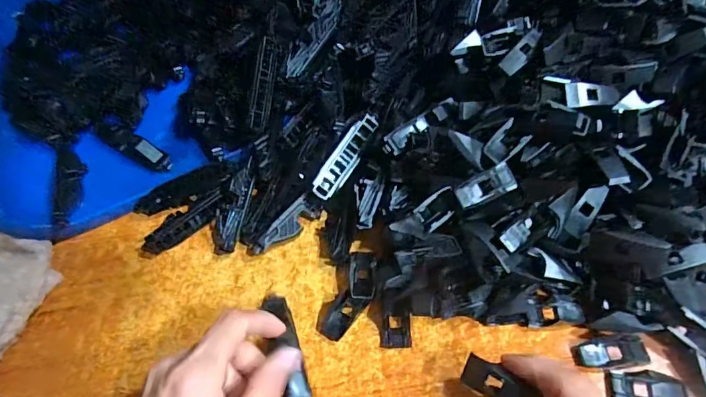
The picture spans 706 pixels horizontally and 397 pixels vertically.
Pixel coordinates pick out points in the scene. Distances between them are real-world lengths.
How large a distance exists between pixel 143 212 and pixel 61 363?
0.400 feet

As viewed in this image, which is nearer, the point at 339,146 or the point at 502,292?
the point at 502,292

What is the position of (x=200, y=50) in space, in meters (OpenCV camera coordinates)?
(-0.139, -0.135, 0.417)

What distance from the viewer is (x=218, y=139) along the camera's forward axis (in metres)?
0.373

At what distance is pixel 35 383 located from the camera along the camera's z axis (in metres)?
0.298

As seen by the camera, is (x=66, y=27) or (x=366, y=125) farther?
(x=66, y=27)

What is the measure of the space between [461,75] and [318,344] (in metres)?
0.232

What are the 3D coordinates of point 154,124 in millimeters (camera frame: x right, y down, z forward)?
(-169, -63, 391)

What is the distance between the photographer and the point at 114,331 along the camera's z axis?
0.318 metres

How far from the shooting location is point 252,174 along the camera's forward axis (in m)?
0.357

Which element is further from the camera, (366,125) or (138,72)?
(138,72)

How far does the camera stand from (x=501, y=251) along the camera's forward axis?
29.2 centimetres

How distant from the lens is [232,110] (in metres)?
0.375

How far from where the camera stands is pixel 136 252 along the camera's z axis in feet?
1.157

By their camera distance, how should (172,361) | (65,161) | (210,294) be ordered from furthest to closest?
1. (65,161)
2. (210,294)
3. (172,361)

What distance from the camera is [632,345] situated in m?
0.291

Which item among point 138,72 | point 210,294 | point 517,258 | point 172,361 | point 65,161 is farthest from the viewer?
point 138,72

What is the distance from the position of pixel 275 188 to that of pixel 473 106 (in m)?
0.161

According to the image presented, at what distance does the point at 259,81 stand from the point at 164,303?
7.16 inches

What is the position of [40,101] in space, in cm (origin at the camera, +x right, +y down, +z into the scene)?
(-26.4, -8.2, 38.7)

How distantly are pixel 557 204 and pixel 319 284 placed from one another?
16.9 centimetres

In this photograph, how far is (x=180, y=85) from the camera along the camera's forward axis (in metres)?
0.411

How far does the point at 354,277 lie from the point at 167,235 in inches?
6.01
